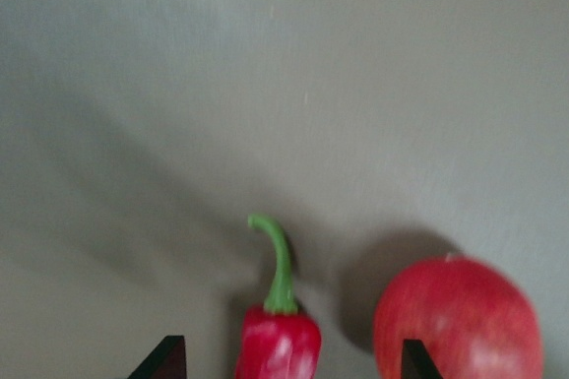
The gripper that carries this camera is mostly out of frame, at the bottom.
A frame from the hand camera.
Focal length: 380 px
### How far sideways, vertically and forward or back is the red chili pepper from the tool tip? No need to be exact.
left: 1 cm; up: 0 cm; forward: 2 cm

